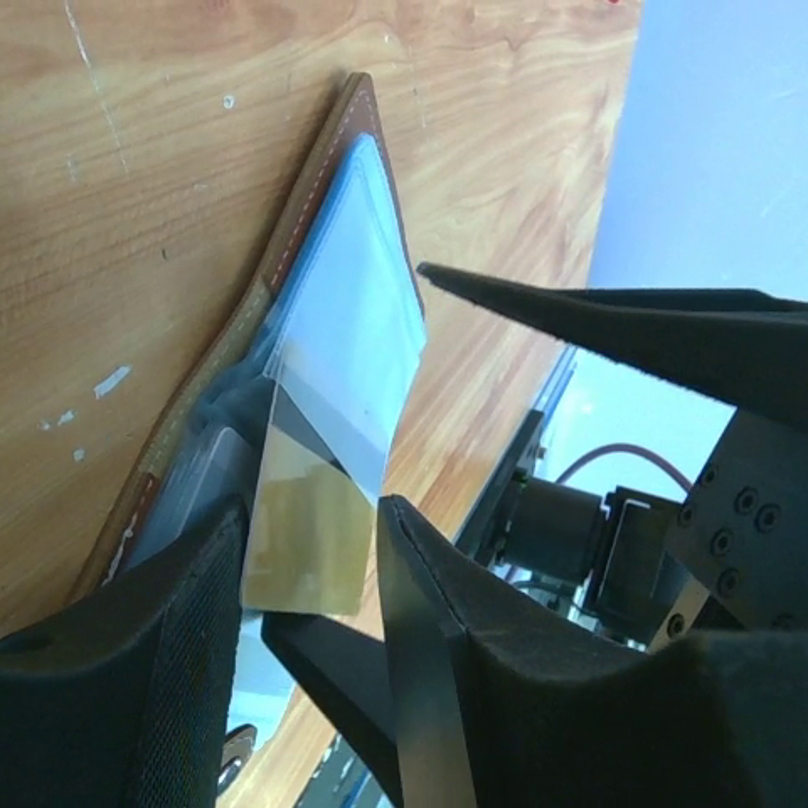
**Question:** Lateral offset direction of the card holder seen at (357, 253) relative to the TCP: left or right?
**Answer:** right

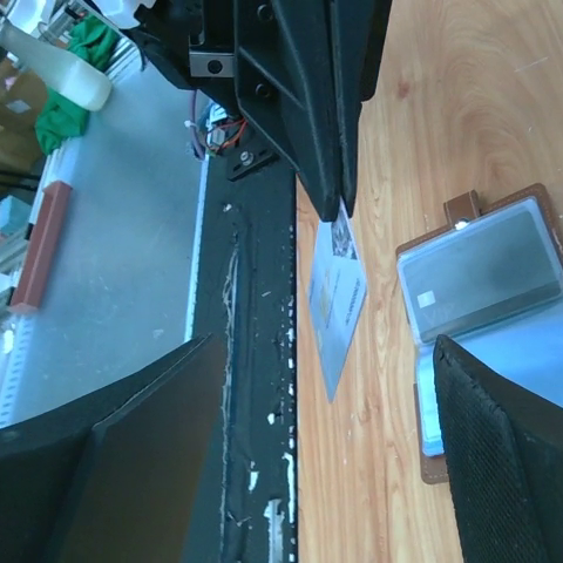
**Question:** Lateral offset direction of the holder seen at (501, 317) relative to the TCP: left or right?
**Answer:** right

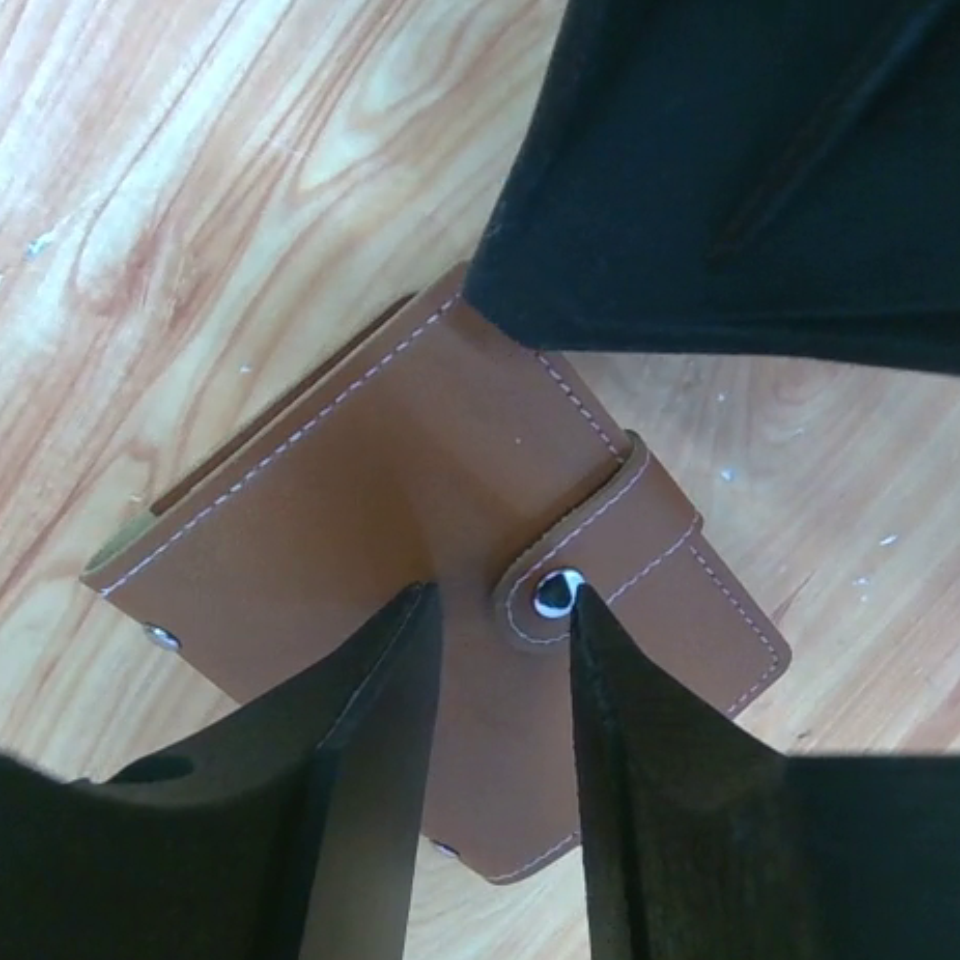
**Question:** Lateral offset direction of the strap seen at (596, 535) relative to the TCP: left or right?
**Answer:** right

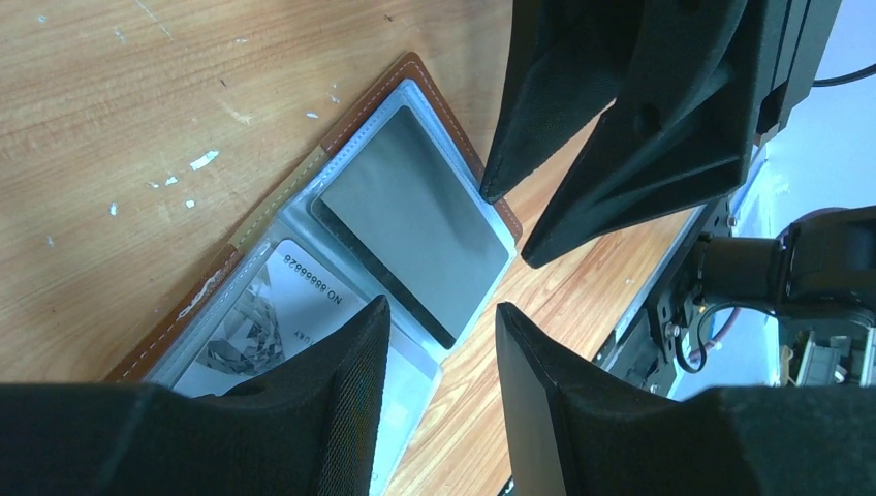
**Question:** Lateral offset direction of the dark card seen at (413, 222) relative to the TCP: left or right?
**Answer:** left

